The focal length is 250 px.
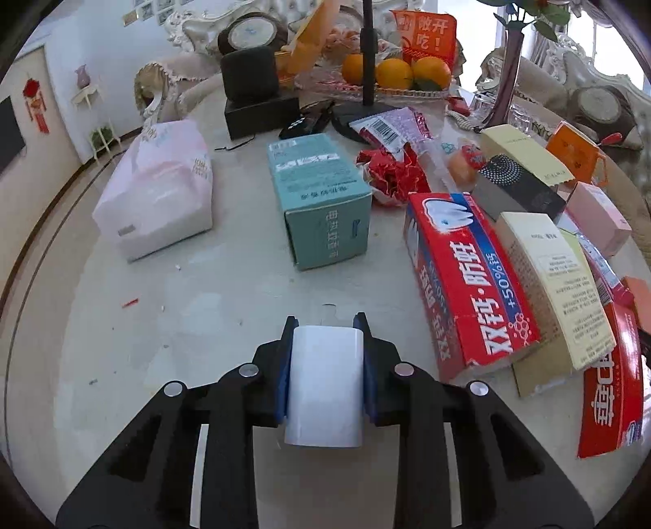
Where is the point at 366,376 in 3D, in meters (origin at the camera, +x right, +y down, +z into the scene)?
(0.014, 0.039, 0.081)

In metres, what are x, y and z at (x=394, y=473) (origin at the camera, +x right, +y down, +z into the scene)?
(0.031, 0.096, 0.081)

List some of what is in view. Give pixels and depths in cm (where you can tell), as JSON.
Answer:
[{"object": "red toothpaste box", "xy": [468, 285], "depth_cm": 9.8}, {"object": "small white box", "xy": [324, 387], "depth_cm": 8.0}, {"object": "cream box", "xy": [558, 285]}, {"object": "tissue pack", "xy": [159, 191], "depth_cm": 14.3}, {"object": "marble table", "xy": [163, 326], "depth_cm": 12.9}, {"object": "teal box", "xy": [322, 200], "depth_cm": 12.0}]

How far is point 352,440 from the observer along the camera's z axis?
7.0cm

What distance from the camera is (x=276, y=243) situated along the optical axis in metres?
0.168

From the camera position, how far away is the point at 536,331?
0.079m

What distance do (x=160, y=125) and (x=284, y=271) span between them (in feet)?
0.638

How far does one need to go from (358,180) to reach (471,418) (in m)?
0.121

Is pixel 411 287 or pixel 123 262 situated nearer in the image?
pixel 411 287

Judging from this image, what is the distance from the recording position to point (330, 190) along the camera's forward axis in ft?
0.407

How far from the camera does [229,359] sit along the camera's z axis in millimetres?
118

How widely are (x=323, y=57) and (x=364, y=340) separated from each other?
0.627 meters

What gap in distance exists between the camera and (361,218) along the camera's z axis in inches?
5.28

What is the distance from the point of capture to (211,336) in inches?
4.96

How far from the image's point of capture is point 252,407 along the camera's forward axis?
6.5 cm

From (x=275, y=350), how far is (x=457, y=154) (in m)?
0.206

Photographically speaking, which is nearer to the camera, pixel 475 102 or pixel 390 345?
pixel 390 345

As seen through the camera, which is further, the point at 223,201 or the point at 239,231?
the point at 223,201
